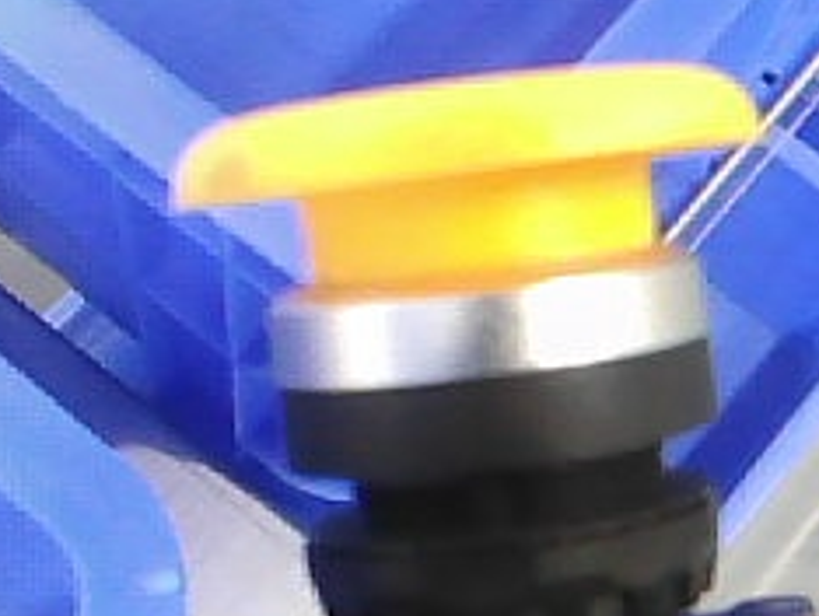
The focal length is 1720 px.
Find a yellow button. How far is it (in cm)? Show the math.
Location: (481, 183)
Edge pixels: (458, 82), (481, 284)
Span in pixels = √((481 − 458)² + (284 − 82)²) = 203 px
Real span ≈ 1.2 cm
Depth = focal length × real span / span in pixels = 1720 × 1.2 / 203 = 10.2 cm
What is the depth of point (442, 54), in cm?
45.8
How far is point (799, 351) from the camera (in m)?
1.027
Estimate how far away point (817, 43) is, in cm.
50.6
